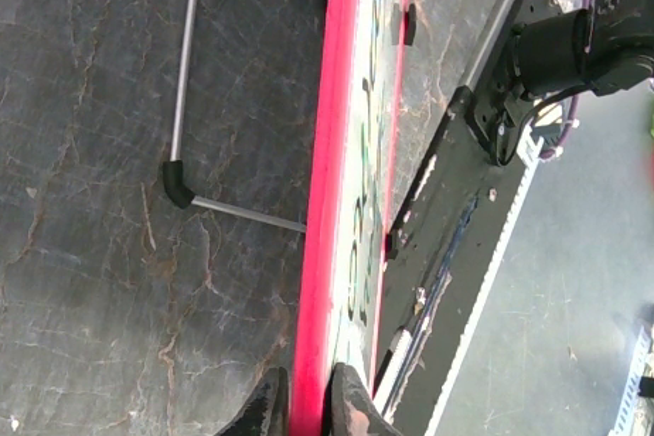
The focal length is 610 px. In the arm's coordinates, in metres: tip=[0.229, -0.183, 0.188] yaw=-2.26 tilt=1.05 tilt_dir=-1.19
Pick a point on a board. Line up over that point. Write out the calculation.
Board: at (361, 38)
Where the gripper would land: (58, 337)
Offset right in the picture ≈ -0.003 m
Offset up in the picture ≈ 0.074 m
Picture right, in the arm's axes = (cos(yaw), sin(yaw)) = (cos(-2.26), sin(-2.26)) = (-0.636, -0.772)
Picture up, in the arm's axes = (-sin(yaw), cos(yaw)) = (0.772, -0.636)
Move = offset right · picture right + offset up · picture up = -0.003 · (-0.636, -0.772) + 0.074 · (0.772, -0.636) = (0.059, -0.045) m
Goal = tip + move = (0.229, -0.183) + (0.059, -0.045) = (0.288, -0.228) m
Length of the move = √(0.059² + (-0.045)²) = 0.074 m
Lined up before the move (within 0.02 m)? 0.074 ≥ 0.02, so no
